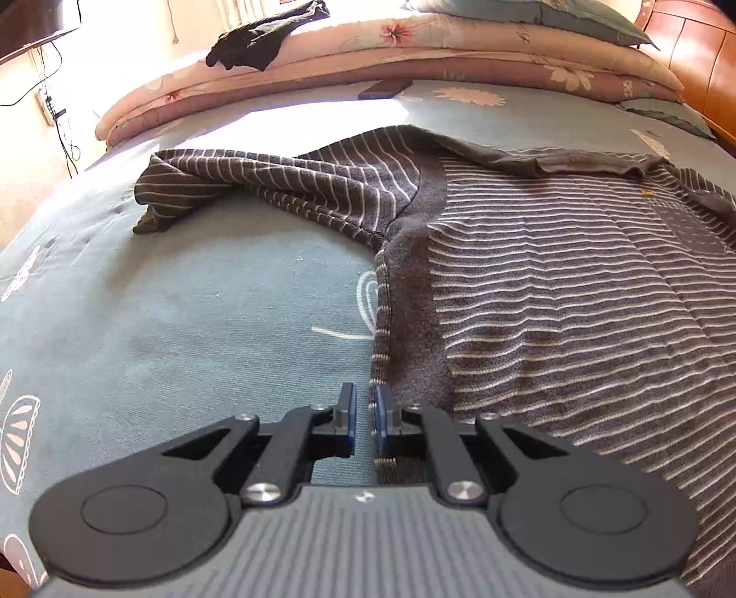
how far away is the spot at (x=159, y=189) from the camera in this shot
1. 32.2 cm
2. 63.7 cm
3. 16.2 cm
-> 1
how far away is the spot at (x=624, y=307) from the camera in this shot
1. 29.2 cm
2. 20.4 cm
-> 2
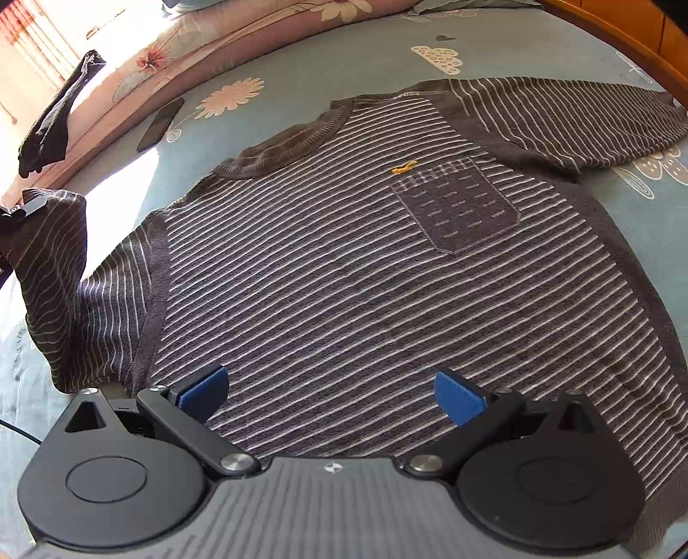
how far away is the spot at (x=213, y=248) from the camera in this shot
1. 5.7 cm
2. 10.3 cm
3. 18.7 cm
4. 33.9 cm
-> 4
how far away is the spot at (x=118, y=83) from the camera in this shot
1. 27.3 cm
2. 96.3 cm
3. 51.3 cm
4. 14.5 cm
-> 3
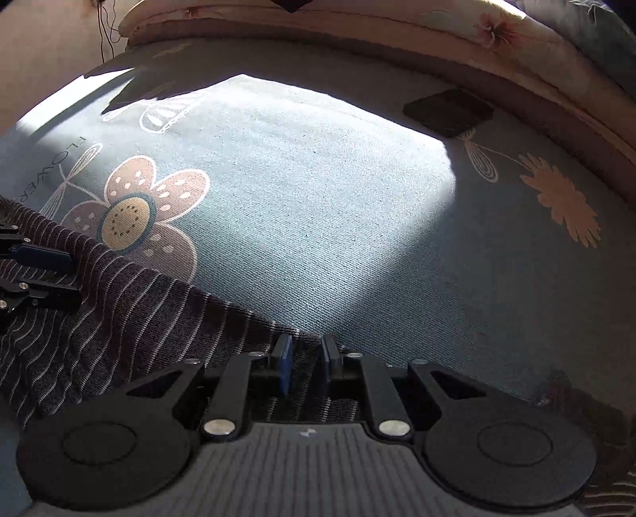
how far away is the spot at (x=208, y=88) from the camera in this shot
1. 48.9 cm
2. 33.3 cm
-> 2
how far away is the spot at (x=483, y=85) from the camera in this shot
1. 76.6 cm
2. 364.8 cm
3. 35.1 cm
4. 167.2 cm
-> 3
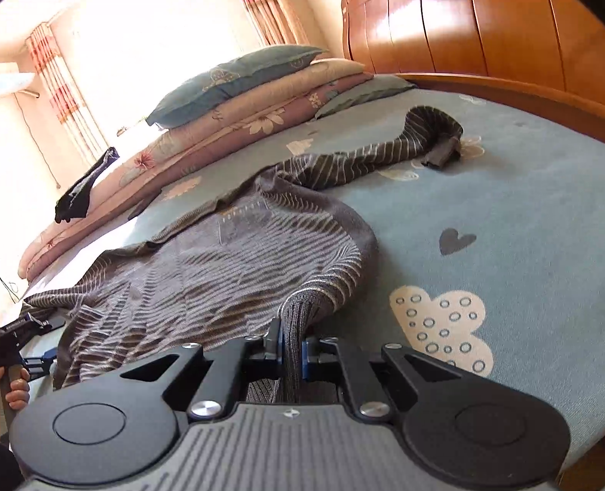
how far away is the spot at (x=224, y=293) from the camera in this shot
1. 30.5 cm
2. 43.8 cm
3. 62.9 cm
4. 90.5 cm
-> 1
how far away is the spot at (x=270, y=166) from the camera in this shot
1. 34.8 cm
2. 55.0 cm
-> 2
